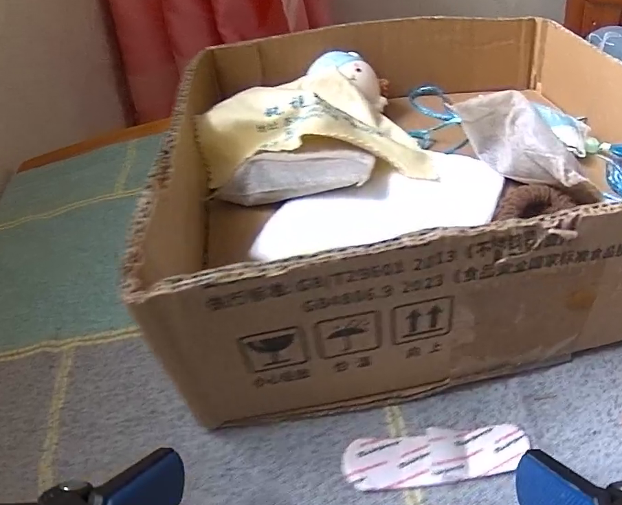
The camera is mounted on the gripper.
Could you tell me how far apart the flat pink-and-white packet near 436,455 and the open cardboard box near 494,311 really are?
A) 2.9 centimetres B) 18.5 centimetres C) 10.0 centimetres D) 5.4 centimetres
D
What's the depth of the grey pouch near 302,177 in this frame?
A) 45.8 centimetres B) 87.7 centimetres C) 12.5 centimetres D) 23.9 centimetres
D
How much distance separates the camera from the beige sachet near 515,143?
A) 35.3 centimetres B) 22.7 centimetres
B
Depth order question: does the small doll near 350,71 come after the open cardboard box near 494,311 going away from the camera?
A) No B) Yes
B
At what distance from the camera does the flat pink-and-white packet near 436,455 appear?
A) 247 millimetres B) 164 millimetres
B
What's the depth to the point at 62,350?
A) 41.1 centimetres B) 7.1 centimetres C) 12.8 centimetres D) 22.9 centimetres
D
